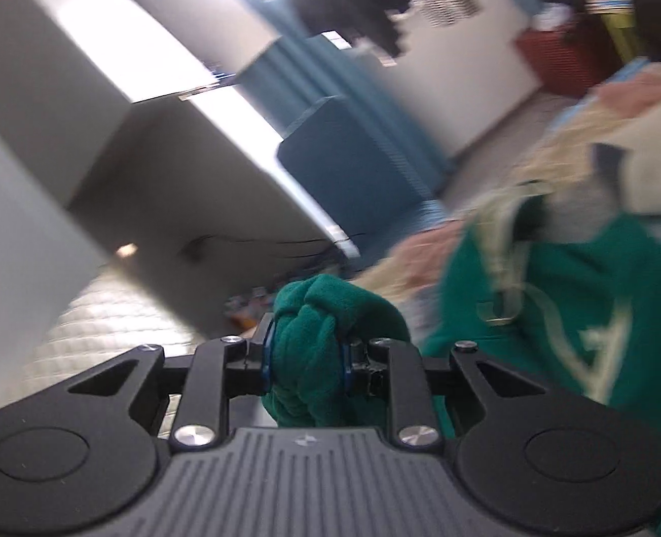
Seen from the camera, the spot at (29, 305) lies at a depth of 89.2 cm.
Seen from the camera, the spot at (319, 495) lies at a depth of 5.0 cm.
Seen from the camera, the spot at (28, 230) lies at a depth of 101.3 cm.
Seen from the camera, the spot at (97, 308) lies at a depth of 99.4 cm.
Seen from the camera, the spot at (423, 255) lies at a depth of 84.9 cm.
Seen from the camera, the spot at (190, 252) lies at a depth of 154.1 cm.
